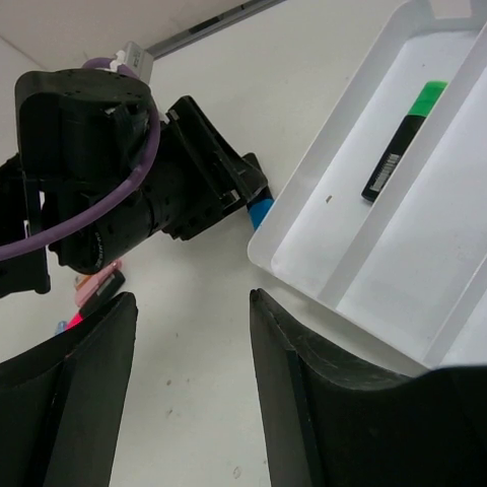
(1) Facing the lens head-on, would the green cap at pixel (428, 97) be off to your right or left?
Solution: Left.
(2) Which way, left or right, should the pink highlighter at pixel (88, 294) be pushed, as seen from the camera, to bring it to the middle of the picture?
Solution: Right.
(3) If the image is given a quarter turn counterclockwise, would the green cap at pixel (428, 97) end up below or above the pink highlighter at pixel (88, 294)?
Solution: Above.
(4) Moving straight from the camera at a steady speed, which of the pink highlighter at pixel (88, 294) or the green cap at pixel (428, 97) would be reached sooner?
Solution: The green cap.
